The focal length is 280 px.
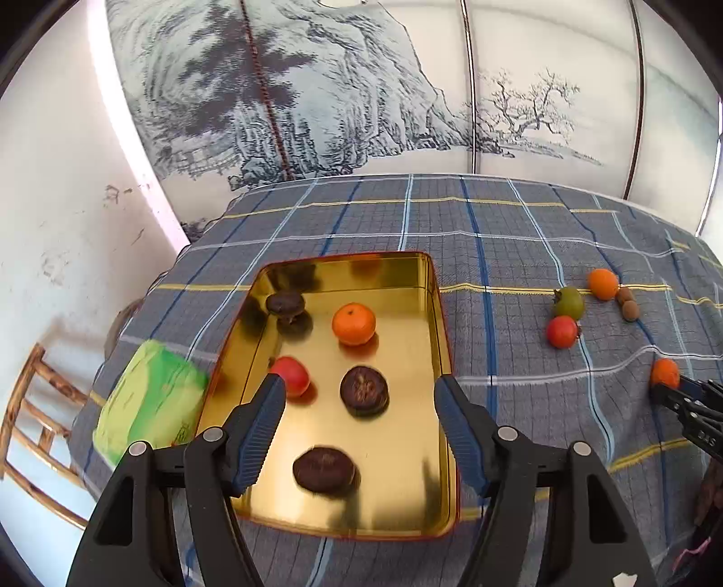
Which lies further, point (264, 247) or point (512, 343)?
point (264, 247)

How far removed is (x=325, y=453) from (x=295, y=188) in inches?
21.58

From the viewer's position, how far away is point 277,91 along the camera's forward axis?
507 mm

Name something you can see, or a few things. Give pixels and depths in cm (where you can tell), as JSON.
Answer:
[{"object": "green packet", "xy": [149, 402], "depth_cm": 17.3}, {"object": "gold tin tray", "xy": [434, 316]}, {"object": "red tomato", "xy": [294, 375], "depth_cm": 21.2}, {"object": "tangerine", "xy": [354, 323], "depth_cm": 23.9}, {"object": "painted screen", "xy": [362, 90], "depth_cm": 50.3}, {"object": "bamboo chair", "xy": [36, 416]}]

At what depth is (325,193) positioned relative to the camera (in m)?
0.513

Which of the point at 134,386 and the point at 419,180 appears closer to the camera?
the point at 134,386

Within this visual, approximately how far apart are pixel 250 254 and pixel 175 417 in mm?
281

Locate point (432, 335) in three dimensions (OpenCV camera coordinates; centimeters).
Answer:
(6.7, 2.6, 25.0)

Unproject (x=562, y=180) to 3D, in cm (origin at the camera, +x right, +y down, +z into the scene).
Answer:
(53.7, -33.6, 53.4)

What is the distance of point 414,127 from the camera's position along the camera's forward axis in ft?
1.838

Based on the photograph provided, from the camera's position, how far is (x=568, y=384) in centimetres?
18.7

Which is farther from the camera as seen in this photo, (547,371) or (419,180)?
(419,180)

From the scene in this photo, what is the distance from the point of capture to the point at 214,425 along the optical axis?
181 millimetres

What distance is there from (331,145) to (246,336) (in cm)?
57.6

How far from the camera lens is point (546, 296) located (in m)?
0.259

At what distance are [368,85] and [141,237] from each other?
2.892 ft

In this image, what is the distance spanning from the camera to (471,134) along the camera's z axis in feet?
1.795

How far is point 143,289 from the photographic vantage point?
782 millimetres
